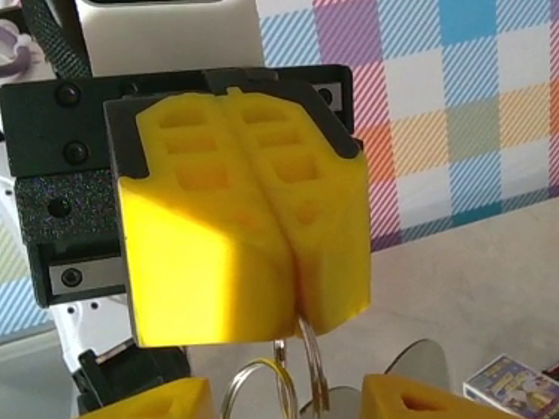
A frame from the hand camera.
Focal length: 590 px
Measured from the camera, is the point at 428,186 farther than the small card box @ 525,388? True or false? True.
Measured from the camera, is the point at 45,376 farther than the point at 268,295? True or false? True.
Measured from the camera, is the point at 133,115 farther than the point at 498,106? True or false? False.
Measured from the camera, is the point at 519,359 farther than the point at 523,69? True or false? False.
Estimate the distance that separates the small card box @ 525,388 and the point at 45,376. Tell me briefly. roughly 0.529 meters
